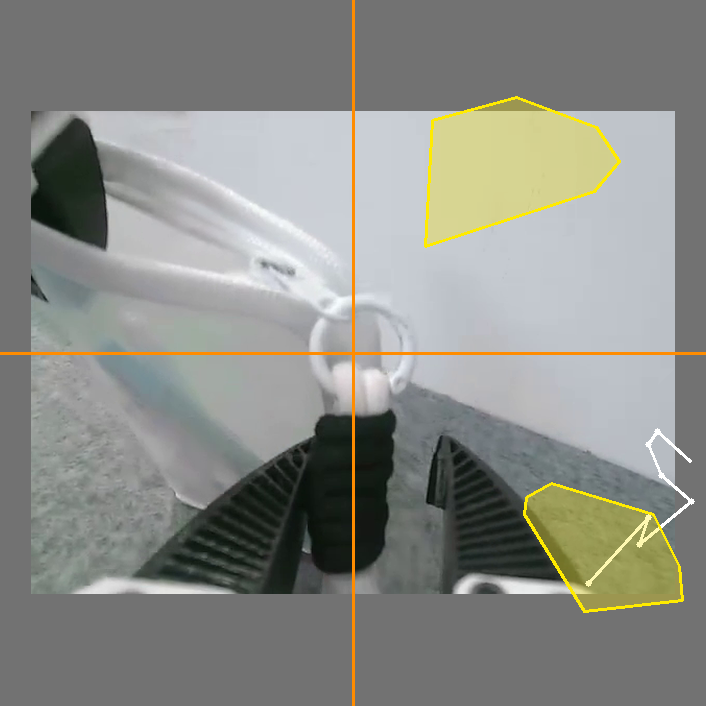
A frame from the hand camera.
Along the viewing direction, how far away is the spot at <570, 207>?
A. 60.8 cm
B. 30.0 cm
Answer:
B. 30.0 cm
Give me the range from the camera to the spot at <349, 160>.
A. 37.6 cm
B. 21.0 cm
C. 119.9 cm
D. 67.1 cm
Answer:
A. 37.6 cm
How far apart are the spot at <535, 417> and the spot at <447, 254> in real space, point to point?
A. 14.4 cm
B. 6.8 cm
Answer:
A. 14.4 cm
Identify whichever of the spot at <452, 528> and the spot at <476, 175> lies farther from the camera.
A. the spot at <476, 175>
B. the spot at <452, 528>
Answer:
A. the spot at <476, 175>
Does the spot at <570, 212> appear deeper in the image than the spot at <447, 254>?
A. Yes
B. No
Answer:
B. No
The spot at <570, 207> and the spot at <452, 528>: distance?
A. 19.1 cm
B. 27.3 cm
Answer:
B. 27.3 cm
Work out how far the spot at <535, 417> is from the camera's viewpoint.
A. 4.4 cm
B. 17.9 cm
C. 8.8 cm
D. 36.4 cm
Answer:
D. 36.4 cm
